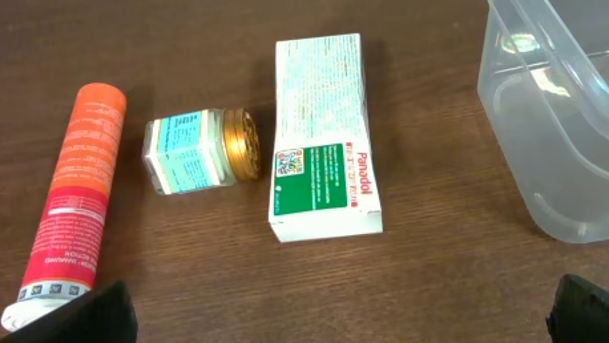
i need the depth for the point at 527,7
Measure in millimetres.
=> 160
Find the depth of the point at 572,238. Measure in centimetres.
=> 19.1
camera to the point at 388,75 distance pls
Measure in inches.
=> 10.6
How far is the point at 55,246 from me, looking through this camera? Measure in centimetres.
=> 21.1
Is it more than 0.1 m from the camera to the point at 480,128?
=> yes
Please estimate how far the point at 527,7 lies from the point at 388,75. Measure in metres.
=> 0.114
